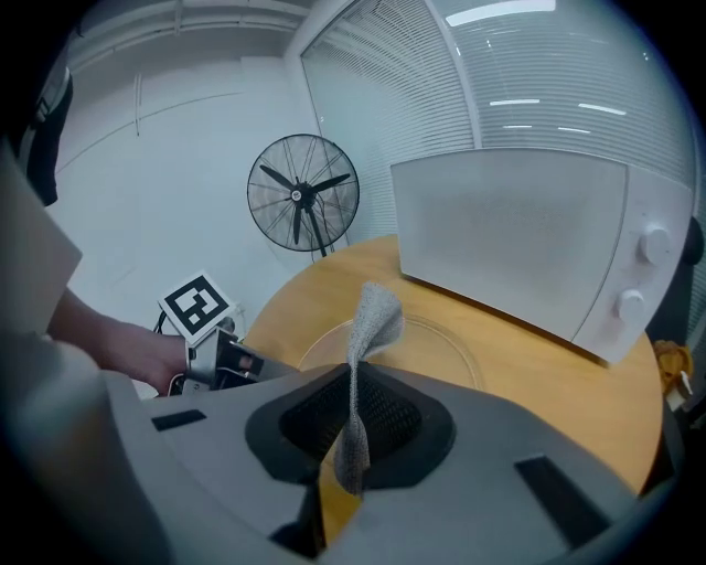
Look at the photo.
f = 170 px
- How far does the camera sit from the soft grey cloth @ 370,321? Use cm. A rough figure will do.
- Around 12 centimeters.
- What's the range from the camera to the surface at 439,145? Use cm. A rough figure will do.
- The camera is 62 centimeters from the surface at 439,145.
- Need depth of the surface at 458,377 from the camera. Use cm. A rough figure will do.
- 18 centimeters or so.
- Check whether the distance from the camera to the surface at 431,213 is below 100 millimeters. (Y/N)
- N
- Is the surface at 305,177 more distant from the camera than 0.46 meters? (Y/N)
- Y
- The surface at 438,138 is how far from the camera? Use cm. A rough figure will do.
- About 60 centimeters from the camera.
